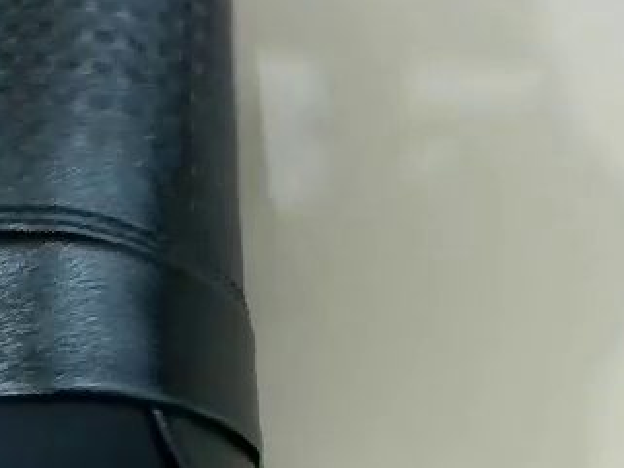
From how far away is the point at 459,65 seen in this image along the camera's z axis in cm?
16.9

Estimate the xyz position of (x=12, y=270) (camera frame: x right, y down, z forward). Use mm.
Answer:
(-42, 4, 94)

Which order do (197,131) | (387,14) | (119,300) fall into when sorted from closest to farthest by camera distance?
1. (119,300)
2. (197,131)
3. (387,14)

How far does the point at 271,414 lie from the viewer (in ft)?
0.616

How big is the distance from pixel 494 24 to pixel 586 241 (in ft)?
0.203

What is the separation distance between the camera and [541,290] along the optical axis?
184mm

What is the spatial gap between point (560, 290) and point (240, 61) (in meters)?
0.103

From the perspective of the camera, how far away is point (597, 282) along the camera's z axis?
7.27 inches

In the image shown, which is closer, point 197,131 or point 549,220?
point 197,131

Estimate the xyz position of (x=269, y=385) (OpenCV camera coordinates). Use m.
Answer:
(-0.011, 0.040, 0.186)

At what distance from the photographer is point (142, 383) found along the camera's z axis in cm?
9.5

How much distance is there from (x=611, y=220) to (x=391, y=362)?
0.072 meters

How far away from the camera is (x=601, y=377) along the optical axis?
19.2 cm

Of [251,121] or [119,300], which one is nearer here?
[119,300]

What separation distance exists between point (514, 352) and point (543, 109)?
2.59 inches

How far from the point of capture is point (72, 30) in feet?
0.354

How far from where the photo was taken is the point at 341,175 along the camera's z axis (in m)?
0.174

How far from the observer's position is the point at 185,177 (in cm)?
11.4

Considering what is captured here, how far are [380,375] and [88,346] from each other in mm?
109

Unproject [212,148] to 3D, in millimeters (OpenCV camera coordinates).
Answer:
(-17, -15, 122)

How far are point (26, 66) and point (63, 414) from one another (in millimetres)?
55

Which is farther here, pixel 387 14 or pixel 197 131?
pixel 387 14

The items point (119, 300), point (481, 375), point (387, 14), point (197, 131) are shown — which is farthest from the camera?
point (481, 375)
